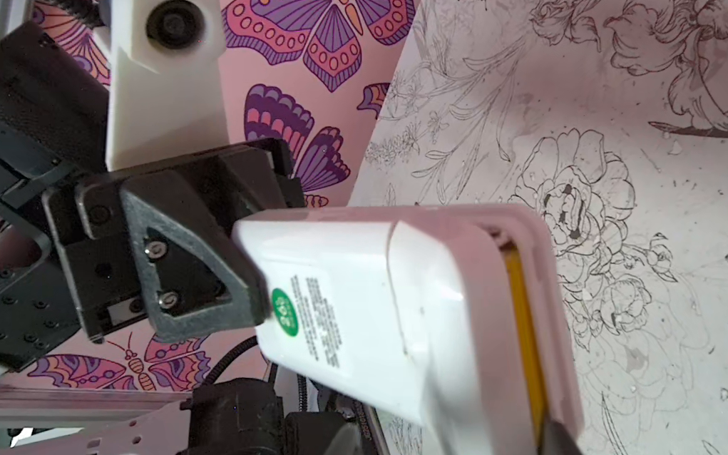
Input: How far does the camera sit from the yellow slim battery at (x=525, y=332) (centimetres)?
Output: 8.9 centimeters
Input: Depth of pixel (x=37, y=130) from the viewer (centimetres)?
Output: 25.4 centimeters
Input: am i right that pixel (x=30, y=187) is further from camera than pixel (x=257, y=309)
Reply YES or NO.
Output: YES
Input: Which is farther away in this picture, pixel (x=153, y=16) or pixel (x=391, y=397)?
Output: pixel (x=153, y=16)
